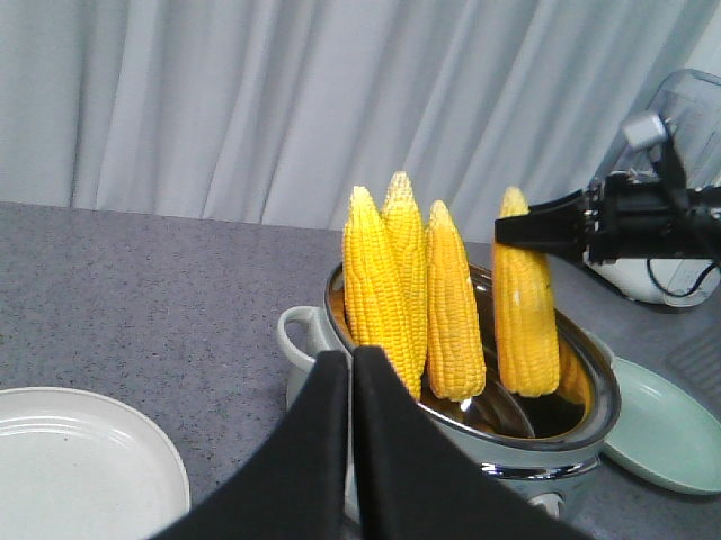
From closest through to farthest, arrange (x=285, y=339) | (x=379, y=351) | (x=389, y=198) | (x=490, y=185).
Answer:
(x=379, y=351)
(x=285, y=339)
(x=389, y=198)
(x=490, y=185)

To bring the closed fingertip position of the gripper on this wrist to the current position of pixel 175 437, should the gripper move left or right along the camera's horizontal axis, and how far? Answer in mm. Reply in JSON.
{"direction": "left", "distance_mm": 135}

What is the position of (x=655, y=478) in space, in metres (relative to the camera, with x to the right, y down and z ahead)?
(0.288, 0.218, 0.528)

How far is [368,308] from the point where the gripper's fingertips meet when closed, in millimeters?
304

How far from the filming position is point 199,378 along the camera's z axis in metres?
0.50

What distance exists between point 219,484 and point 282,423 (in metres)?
0.37

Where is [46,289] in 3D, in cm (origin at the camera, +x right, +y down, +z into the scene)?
(-29.3, 4.1, 54.6)

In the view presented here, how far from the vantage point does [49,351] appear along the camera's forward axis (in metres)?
0.48

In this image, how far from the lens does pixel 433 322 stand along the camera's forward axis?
1.577 ft

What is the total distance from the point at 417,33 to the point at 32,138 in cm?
49.0

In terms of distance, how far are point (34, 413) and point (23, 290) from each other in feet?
0.59

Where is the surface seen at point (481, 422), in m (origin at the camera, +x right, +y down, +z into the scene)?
(0.113, 0.149, 0.475)

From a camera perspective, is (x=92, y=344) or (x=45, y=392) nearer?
(x=45, y=392)

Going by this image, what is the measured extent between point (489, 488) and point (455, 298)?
422 millimetres

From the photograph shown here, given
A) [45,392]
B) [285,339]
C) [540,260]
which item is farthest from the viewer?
[540,260]

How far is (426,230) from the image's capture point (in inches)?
20.68

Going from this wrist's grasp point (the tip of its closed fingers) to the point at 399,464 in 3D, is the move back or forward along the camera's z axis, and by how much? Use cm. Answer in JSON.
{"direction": "back", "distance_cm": 4.7}

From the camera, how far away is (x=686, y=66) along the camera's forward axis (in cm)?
91.5

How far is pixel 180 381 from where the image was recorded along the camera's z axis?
49.1cm

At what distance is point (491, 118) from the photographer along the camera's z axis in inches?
33.15

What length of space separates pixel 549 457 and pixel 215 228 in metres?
0.53

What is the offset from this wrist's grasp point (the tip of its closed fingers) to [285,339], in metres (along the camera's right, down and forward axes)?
(-0.043, 0.033, 0.260)

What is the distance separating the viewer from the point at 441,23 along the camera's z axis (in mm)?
744

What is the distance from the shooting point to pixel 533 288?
17.50 inches

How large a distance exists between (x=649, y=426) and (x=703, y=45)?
717 mm

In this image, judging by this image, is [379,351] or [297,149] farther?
[297,149]

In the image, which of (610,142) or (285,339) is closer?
(285,339)
